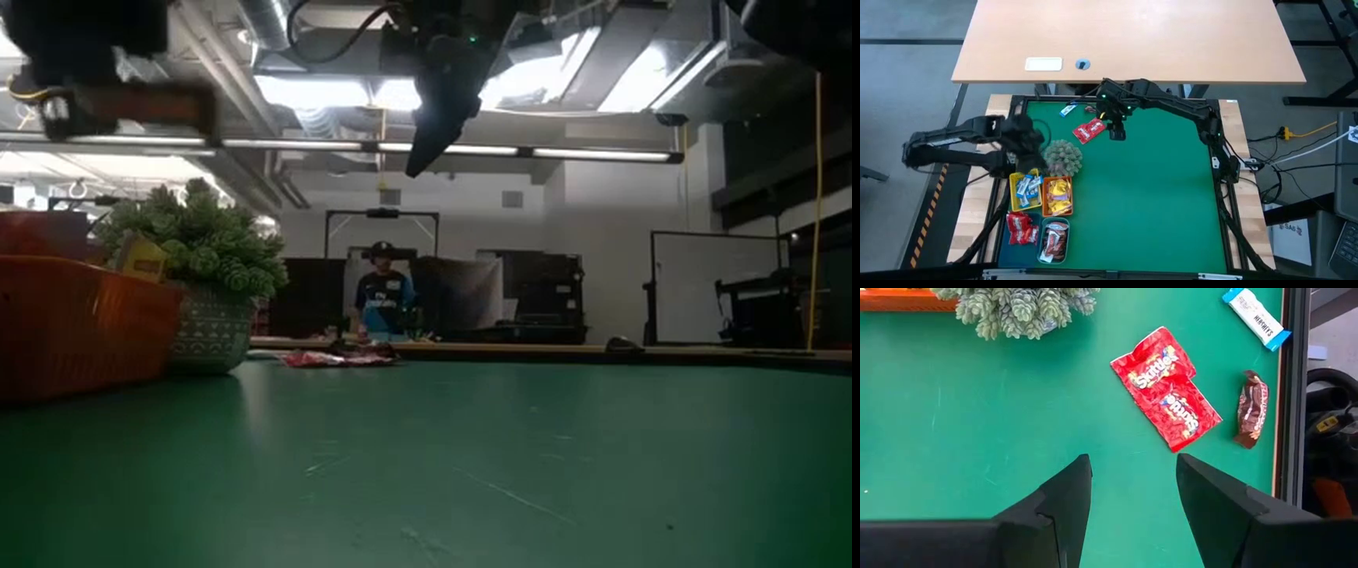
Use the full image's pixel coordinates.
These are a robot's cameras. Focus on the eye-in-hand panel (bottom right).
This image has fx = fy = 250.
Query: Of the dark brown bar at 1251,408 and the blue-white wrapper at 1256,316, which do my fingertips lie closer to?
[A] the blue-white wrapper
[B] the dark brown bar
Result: B
